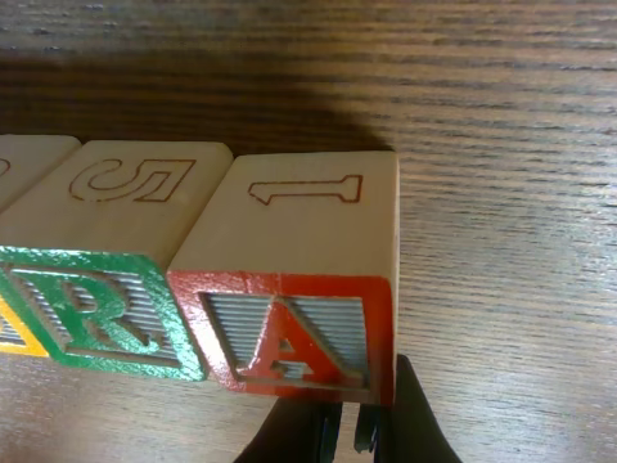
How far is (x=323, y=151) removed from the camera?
0.075 m

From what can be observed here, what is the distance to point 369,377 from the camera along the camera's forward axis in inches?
2.49

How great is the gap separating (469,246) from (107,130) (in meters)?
0.075

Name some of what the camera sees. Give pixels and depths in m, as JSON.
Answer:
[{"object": "block", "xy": [291, 337], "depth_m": 0.060}]

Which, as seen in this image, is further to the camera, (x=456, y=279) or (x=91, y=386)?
(x=91, y=386)

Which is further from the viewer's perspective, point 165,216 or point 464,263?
point 464,263

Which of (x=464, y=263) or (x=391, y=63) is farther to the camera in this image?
(x=464, y=263)

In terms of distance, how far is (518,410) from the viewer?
0.116 m

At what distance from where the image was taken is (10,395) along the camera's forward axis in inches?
6.97

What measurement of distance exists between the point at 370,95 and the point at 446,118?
1.3 cm

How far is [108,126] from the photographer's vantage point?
3.19 inches

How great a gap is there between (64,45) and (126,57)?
11 millimetres

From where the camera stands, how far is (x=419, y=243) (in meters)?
0.084

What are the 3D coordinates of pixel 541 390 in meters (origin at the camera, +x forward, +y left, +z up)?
(0.108, -0.062, -0.042)

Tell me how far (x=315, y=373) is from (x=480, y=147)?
0.046 meters

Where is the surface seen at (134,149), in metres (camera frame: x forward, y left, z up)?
(0.077, 0.032, 0.015)

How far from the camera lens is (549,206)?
73 millimetres

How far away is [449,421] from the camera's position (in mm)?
127
